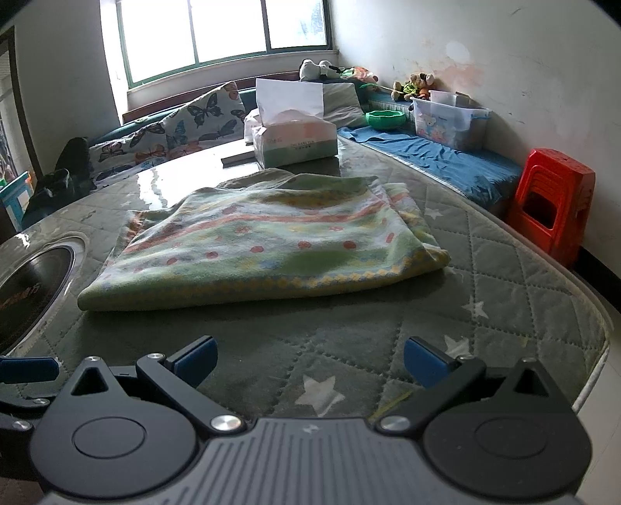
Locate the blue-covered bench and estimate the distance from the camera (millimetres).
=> (435, 163), 1196 millimetres
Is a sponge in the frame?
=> No
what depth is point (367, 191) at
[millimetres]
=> 284 millimetres
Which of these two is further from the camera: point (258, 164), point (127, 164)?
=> Point (127, 164)
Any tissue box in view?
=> Yes
